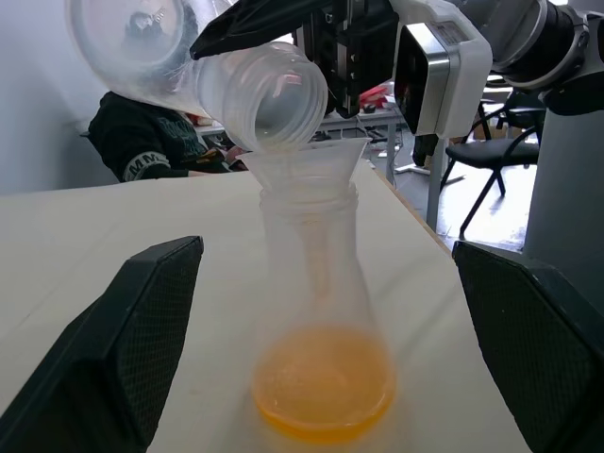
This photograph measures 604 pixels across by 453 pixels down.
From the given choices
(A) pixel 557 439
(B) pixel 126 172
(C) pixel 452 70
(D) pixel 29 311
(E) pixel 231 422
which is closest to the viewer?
(A) pixel 557 439

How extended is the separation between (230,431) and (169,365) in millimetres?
166

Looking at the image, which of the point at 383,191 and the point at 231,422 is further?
the point at 383,191

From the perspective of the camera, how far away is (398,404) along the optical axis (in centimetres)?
22.1

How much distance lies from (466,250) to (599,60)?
0.859 feet

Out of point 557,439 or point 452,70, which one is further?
point 452,70

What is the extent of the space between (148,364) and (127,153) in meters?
0.937

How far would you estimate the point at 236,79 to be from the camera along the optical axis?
0.163 meters

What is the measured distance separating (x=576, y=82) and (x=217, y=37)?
26.3 centimetres

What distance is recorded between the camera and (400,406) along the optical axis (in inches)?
8.66

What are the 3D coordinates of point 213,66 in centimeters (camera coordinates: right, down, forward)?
(-3.9, -7.3, 16.6)

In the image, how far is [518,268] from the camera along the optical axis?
7.2 centimetres

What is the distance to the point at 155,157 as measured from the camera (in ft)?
2.951

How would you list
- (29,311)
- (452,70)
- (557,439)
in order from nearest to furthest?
(557,439) → (452,70) → (29,311)

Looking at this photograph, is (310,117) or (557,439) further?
(310,117)

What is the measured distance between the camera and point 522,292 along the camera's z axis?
0.233 ft

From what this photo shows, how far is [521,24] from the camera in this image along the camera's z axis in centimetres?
25.0

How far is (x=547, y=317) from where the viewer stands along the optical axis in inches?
2.54

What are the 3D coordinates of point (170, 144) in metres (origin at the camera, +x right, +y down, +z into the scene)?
(-0.339, -0.220, 0.969)

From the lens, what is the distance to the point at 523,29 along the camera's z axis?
9.85 inches

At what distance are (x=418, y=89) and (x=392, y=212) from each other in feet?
1.163

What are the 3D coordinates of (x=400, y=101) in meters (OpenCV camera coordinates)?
(0.048, -0.062, 0.178)
